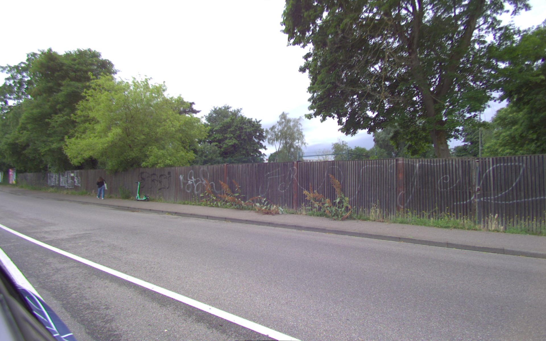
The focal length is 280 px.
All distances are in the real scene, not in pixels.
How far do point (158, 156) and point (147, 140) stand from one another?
3.05 m

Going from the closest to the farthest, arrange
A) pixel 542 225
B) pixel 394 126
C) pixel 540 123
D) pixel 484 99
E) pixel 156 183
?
pixel 542 225
pixel 484 99
pixel 394 126
pixel 156 183
pixel 540 123

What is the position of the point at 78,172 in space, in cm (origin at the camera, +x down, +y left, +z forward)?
(20, 1632, 2432)

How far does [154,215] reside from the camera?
39.7 ft

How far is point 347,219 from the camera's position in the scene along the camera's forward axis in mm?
9577

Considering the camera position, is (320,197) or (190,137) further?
(190,137)

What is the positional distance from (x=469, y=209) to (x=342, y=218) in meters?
3.64

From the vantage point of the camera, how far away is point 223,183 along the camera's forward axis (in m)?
12.8

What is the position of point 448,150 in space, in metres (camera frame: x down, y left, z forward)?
(-1.05, -10.33, 16.31)

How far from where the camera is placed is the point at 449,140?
18220 millimetres

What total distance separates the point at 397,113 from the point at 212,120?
199ft

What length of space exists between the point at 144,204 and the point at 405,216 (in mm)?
13193

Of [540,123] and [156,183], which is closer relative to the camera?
[156,183]

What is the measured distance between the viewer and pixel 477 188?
8091 millimetres

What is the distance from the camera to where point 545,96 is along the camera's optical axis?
67.5 ft

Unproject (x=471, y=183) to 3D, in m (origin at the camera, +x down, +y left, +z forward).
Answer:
(0.39, -5.76, 8.04)

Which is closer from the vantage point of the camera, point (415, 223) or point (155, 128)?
point (415, 223)

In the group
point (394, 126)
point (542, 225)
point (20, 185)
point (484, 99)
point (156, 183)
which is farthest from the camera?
point (20, 185)

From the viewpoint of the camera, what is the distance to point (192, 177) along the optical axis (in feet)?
50.6

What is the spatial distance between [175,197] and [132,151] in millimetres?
4297

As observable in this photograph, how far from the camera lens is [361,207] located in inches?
392

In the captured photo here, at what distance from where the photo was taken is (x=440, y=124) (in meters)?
16.5

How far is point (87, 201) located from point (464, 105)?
22161 millimetres
